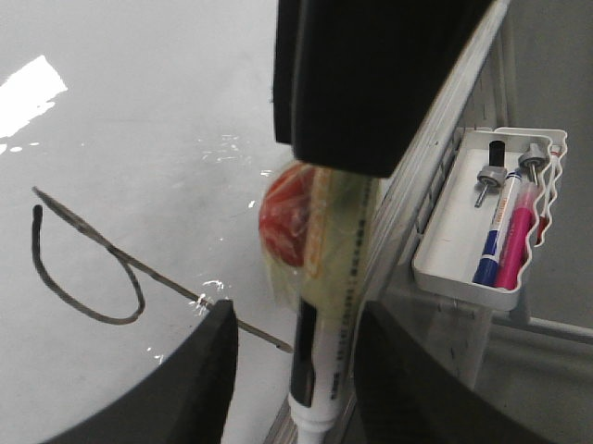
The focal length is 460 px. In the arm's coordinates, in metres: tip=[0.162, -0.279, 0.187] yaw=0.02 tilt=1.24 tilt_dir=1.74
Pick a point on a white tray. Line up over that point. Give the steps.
White tray: pixel (445, 260)
Going straight down, the gripper lands at: (295, 333)
Gap right in the image ≈ 0.050 m
Gap up in the image ≈ 0.218 m
Image right, in the arm's axes = (cos(yaw), sin(yaw)) = (cos(0.02), sin(0.02)) = (1.000, 0.020)
Image up, in the arm's axes = (-sin(yaw), cos(yaw)) = (-0.020, 1.000)
Move = gap right · image right + gap up · image up = 0.050 · (1.000, 0.020) + 0.218 · (-0.020, 1.000) = (0.046, 0.219) m
Target = tip + move = (0.162, -0.279) + (0.046, 0.219) = (0.208, -0.060) m
Distance to move = √(0.046² + 0.219²) = 0.224 m
Lined up before the move (within 0.02 m)? 0.224 ≥ 0.02, so no
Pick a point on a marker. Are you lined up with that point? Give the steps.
Marker: pixel (320, 371)
Going straight down, the gripper lands at: (295, 333)
Gap right in the image ≈ 0.003 m
Gap up in the image ≈ -0.006 m
Image right, in the arm's axes = (cos(yaw), sin(yaw)) = (cos(0.02), sin(0.02)) = (1.000, 0.020)
Image up, in the arm's axes = (-sin(yaw), cos(yaw)) = (-0.020, 1.000)
Move = gap right · image right + gap up · image up = 0.003 · (1.000, 0.020) + (-0.006) · (-0.020, 1.000) = (0.003, -0.006) m
Target = tip + move = (0.162, -0.279) + (0.003, -0.006) = (0.165, -0.285) m
Distance to move = √(0.003² + (-0.006)²) = 0.007 m
Lined up (within 0.02 m)? 0.007 < 0.02, so yes
